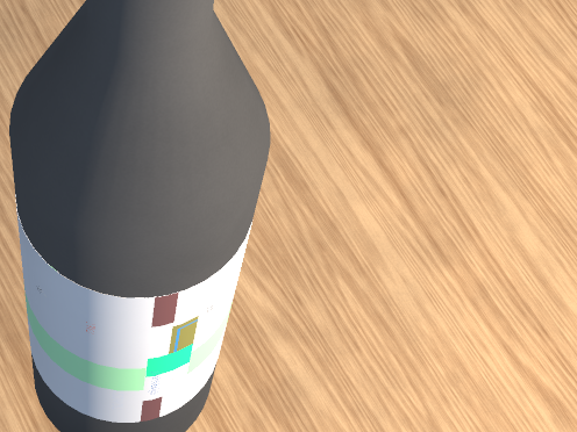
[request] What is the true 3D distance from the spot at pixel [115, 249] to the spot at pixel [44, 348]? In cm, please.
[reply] 10.8 centimetres
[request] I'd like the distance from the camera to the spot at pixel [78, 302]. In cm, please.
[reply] 36.4 centimetres
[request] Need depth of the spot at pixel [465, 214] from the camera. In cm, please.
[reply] 56.7 centimetres
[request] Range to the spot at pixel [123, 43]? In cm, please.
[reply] 28.5 centimetres
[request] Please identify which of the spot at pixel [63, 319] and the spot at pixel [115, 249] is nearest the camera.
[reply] the spot at pixel [115, 249]
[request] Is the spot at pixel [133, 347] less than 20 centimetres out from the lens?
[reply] no
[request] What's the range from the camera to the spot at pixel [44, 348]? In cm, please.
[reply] 42.1 centimetres
